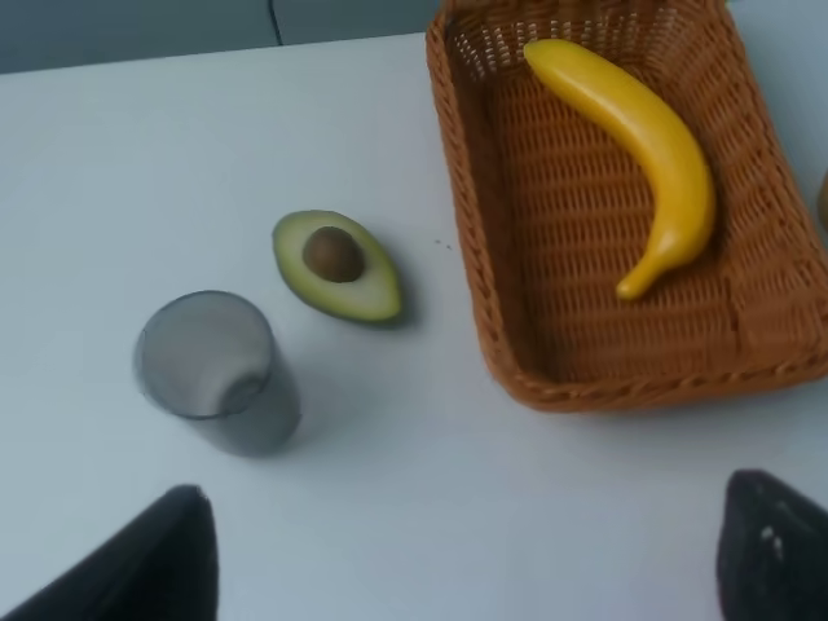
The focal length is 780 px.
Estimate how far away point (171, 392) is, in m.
0.405
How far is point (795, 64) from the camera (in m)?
0.574
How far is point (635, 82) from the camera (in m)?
0.519
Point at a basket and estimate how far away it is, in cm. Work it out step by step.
Location: (481, 277)
Edges: (457, 222), (786, 162)
Size in pixels = sqrt((786 - 457)^2 + (222 - 162)^2) = 334 px
True size ≈ 19.4 cm
Depth = focal length * true size / size in pixels = 780 * 19.4 / 334 = 45.3 cm
